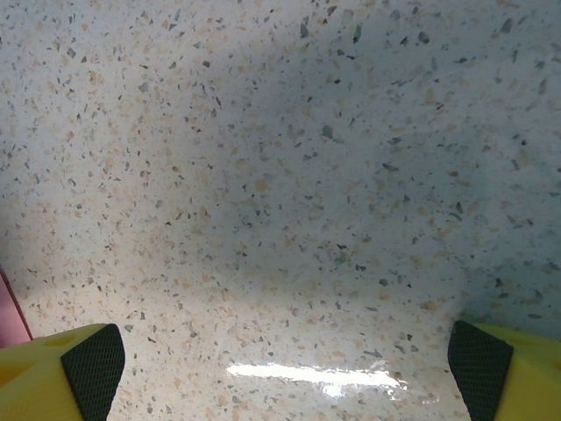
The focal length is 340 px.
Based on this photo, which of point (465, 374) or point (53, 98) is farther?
point (53, 98)

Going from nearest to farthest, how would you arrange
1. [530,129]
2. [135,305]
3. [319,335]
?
1. [530,129]
2. [319,335]
3. [135,305]

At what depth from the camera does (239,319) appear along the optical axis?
0.393ft

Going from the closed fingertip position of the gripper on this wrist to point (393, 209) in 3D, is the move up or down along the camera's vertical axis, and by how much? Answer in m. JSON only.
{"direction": "up", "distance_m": 0.036}

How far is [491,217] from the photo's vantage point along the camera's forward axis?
0.089m

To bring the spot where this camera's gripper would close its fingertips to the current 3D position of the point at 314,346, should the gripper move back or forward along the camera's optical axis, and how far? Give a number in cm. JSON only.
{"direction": "forward", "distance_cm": 1.8}

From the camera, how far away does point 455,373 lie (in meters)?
0.091

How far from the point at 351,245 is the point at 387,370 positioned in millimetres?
39

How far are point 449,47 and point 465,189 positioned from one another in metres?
0.037

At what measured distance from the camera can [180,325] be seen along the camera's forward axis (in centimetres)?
13.0

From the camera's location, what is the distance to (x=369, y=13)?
0.312 feet

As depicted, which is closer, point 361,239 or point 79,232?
point 361,239

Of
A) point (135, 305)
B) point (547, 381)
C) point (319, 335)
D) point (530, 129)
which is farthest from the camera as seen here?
point (135, 305)

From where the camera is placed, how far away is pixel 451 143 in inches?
3.58

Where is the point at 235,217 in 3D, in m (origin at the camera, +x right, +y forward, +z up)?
(-0.016, 0.117, -0.001)

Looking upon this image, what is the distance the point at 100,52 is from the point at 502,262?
15.5 centimetres

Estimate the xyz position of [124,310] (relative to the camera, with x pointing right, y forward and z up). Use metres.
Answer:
(-0.064, 0.139, -0.040)

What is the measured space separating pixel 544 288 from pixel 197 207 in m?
0.105

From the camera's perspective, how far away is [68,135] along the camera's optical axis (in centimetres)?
14.2

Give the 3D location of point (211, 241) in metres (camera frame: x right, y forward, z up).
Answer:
(-0.025, 0.121, -0.010)

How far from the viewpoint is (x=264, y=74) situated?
0.355ft

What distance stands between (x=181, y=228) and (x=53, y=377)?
0.065m

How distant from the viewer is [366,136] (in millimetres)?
99

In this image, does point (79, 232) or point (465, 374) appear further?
point (79, 232)

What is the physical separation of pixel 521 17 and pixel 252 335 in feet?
0.390

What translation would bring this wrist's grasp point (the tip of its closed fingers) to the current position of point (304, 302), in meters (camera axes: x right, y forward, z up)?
(0.006, 0.017, 0.006)

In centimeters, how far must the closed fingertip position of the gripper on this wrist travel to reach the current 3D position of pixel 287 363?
2.7
